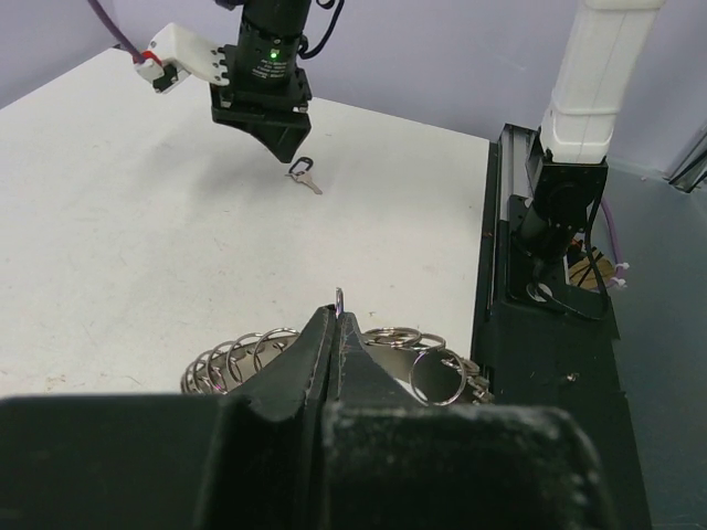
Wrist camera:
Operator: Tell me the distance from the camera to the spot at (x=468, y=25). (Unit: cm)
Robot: 66.1 centimeters
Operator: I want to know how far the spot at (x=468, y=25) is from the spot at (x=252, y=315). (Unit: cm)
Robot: 55.3 centimeters
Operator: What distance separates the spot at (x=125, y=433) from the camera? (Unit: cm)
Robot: 3.2 centimeters
